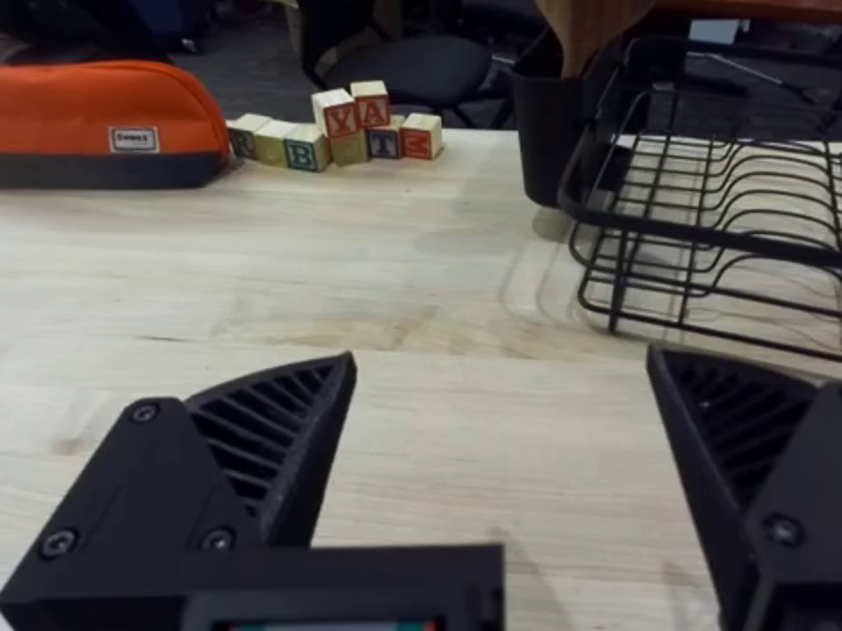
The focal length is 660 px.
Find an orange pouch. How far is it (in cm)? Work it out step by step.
Position in the image: (109, 124)
Endpoints: (78, 65), (78, 186)
Size in the image = 186 - 65 = 121 px
Real size ≈ 9.9 cm
Depth = focal length · real size / size in the image = 660 · 9.9 / 121 = 54.0 cm
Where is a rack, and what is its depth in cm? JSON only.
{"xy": [721, 213], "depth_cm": 52.1}
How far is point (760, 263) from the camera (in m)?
0.48
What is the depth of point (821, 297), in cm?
44.7
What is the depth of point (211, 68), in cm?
278.6
